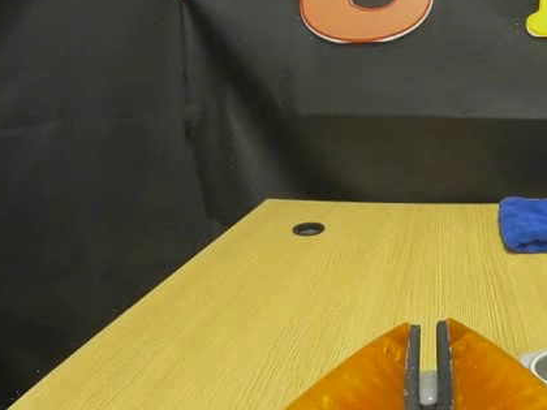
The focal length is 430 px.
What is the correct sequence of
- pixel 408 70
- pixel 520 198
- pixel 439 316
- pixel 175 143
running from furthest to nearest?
pixel 175 143
pixel 408 70
pixel 520 198
pixel 439 316

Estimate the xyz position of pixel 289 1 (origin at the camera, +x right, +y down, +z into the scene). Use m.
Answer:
(0.005, -0.468, 0.772)

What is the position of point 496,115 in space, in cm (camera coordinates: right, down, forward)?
(38.6, -17.8, 63.4)

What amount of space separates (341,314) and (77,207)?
0.58m

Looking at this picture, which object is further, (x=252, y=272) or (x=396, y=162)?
(x=396, y=162)

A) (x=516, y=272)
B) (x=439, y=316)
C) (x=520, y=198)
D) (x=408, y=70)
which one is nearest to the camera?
(x=439, y=316)

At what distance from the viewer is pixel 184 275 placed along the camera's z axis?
1.855 feet

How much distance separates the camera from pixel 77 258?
0.78m

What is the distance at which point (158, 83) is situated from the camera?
850 millimetres

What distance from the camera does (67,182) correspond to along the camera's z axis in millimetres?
749

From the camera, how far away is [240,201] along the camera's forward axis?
0.97 metres

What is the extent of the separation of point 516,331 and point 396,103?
52.1 cm

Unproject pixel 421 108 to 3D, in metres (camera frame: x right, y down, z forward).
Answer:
(0.264, -0.200, 0.702)

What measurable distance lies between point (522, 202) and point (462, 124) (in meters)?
0.20

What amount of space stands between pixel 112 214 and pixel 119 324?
0.42 metres

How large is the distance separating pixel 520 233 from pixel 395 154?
315mm

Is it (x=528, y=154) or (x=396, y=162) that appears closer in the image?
(x=528, y=154)

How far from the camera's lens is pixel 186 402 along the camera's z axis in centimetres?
32.8

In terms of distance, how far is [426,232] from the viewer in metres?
0.63

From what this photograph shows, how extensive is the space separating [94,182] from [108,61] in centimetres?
26.6

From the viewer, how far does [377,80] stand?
72.8 cm

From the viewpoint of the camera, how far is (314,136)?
821mm
